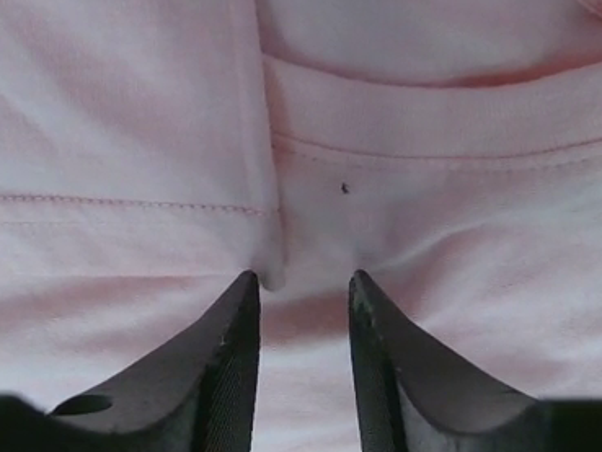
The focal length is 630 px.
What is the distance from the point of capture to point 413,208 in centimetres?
13.3

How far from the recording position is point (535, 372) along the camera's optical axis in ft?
0.534

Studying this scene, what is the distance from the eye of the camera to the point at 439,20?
0.366 feet

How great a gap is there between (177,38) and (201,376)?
0.208 feet

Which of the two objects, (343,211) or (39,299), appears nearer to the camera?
(343,211)

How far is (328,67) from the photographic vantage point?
0.391 ft

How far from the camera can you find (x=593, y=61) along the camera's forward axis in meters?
0.113

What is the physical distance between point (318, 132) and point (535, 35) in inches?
1.74

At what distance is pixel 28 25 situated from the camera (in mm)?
116

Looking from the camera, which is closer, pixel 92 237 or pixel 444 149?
pixel 444 149

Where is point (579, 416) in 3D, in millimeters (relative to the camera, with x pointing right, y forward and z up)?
(15, 34, -10)

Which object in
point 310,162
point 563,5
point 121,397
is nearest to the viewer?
point 121,397

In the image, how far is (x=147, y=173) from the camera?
0.134 meters

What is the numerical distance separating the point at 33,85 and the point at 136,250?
4.2 cm

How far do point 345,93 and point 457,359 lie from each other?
0.178 ft

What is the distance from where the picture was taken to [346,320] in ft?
0.514

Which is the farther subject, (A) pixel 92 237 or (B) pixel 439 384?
(A) pixel 92 237

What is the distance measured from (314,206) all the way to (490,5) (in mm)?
53

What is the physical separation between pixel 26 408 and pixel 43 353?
0.145 m

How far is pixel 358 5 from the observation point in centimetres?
11.2

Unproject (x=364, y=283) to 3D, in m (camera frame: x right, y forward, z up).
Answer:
(0.014, 0.138, -0.012)

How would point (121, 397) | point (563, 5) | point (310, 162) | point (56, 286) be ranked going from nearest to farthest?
point (121, 397), point (563, 5), point (310, 162), point (56, 286)

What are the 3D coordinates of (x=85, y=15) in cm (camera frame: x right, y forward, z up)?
(-3.9, 11.5, 3.9)
